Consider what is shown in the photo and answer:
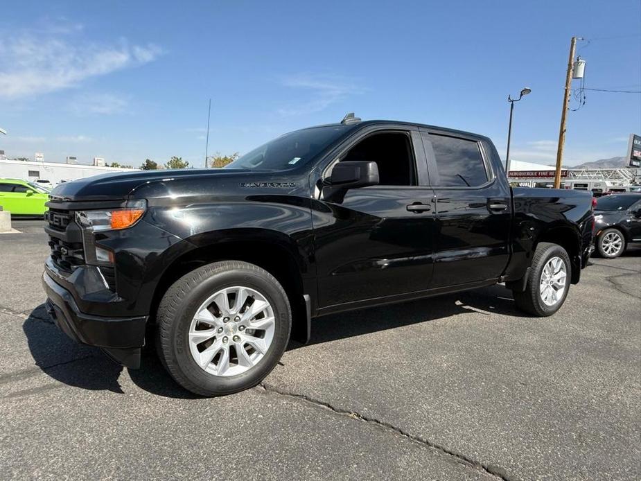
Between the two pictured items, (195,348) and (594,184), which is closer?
(195,348)

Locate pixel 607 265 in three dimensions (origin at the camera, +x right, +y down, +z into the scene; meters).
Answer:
(5.91, 0.51, 8.88)

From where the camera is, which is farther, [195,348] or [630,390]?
[630,390]

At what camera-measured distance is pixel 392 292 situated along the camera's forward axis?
140 inches

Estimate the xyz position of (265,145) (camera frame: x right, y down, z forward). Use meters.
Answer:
(-0.54, -0.92, 4.17)

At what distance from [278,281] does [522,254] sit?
2.76 m

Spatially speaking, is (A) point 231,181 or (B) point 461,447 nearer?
(B) point 461,447

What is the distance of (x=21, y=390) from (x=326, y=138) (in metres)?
2.78

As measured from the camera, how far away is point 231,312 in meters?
2.77

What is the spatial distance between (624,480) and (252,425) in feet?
6.41

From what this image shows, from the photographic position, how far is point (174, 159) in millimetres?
68875

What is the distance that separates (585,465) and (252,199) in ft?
7.90

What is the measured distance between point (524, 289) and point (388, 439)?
298cm

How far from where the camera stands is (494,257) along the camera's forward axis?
13.9ft

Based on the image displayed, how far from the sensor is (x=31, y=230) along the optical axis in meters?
12.3

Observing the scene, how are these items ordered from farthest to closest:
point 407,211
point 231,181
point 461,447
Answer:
point 407,211 → point 231,181 → point 461,447

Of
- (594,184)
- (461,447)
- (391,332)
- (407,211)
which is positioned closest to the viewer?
(461,447)

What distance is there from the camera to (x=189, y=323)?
2.62 metres

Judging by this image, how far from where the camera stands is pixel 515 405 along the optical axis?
9.36 ft

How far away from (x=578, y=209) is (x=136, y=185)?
15.6ft

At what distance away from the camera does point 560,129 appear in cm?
1891

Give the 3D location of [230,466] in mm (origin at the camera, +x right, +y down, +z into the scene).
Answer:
(-449, 1123, 2145)

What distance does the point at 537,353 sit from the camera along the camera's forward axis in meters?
3.76
